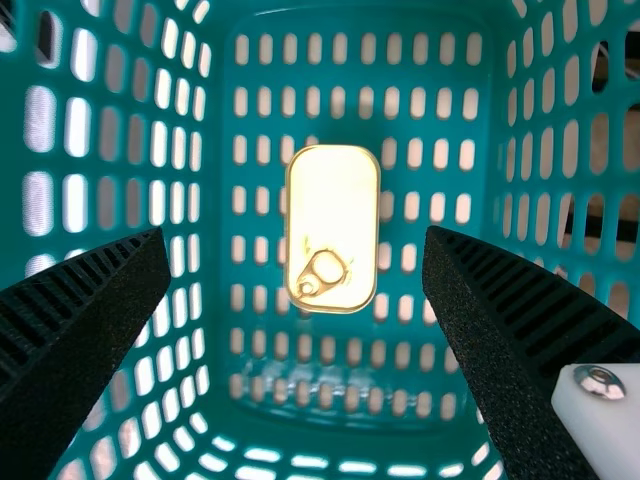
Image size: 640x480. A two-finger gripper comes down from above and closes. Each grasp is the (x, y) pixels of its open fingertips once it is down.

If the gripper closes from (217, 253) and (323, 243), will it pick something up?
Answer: No

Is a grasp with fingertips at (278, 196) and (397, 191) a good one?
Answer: Yes

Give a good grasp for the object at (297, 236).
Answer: [[280, 225], [394, 228]]

